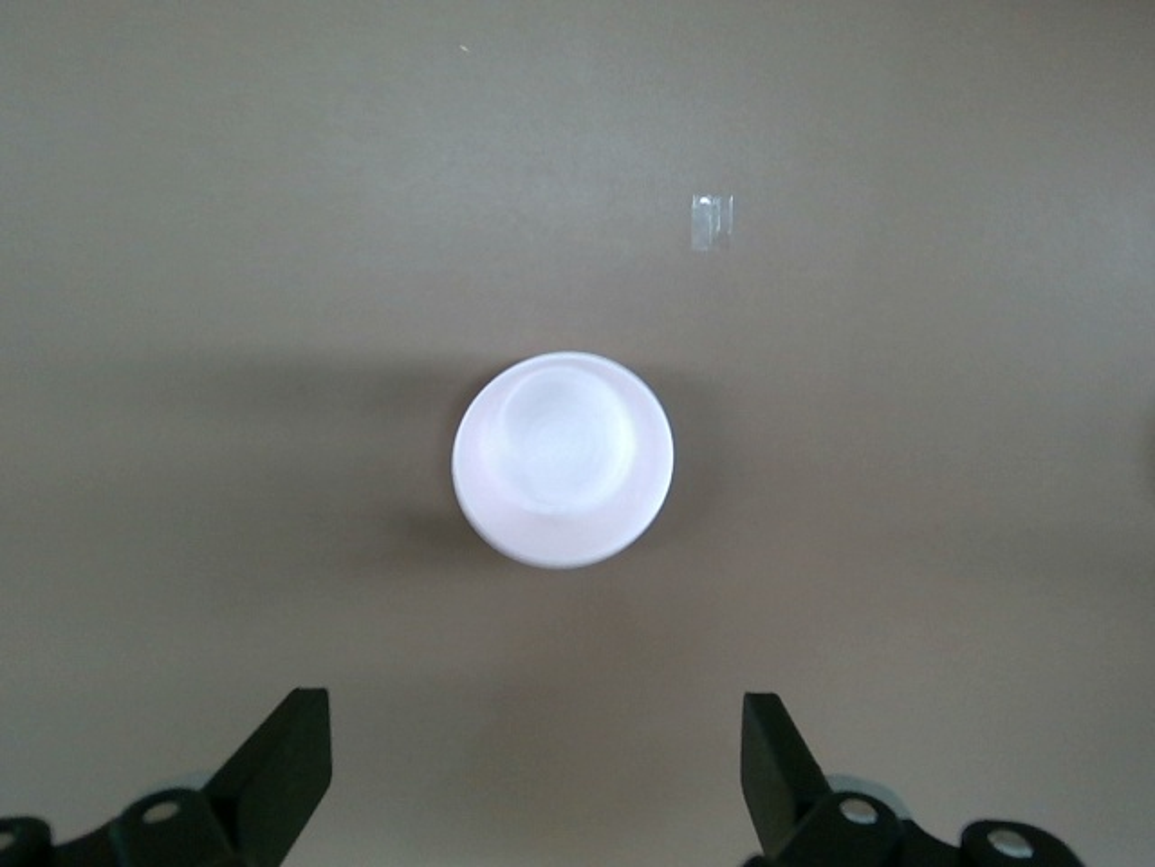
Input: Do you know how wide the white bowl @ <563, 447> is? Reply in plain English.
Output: Measured across, the white bowl @ <563, 447> comes to 0.123 m.
